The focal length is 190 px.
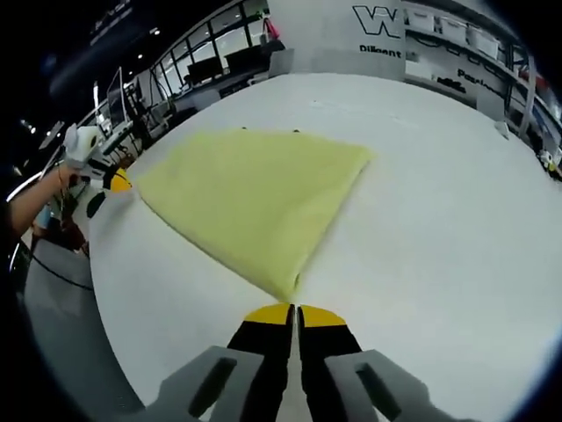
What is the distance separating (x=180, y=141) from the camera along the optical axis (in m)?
0.40

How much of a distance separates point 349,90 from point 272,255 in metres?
0.54

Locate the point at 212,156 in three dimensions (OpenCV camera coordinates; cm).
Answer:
(-13.4, -10.8, 27.9)

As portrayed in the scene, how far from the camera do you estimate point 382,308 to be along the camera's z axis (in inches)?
4.43

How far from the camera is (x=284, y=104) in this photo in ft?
1.33

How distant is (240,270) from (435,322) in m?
0.17

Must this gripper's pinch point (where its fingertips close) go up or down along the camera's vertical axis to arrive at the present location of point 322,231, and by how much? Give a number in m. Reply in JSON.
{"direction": "up", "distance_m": 0.046}

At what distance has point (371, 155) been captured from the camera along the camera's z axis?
21.9 centimetres

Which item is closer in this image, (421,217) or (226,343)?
(226,343)

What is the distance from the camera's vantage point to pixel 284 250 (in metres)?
0.15

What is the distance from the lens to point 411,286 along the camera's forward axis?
117 mm

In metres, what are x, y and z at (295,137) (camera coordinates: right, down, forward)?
(0.006, -0.127, 0.264)

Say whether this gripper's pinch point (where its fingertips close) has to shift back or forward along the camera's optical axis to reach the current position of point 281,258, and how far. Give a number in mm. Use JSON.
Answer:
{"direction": "forward", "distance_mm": 21}

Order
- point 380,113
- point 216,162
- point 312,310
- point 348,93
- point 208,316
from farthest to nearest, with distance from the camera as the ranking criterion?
point 348,93
point 380,113
point 216,162
point 208,316
point 312,310

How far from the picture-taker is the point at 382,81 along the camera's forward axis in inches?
21.97

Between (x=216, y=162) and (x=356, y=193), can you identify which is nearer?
(x=356, y=193)

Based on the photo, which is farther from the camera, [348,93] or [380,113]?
[348,93]

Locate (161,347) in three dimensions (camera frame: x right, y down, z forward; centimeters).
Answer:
(-12.2, 11.9, 10.9)

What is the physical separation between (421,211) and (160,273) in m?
0.28

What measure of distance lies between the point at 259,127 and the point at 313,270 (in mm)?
303

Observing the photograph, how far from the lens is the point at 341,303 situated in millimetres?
122

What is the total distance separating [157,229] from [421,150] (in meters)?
0.40

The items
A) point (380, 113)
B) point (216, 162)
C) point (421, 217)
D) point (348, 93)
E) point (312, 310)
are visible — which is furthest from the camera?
point (348, 93)

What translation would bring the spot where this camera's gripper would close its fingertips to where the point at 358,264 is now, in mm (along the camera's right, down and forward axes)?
(42, -21, 10)

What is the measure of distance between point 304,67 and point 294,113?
1.76 meters

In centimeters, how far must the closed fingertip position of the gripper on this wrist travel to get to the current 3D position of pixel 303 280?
1.4

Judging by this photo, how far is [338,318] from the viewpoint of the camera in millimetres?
86
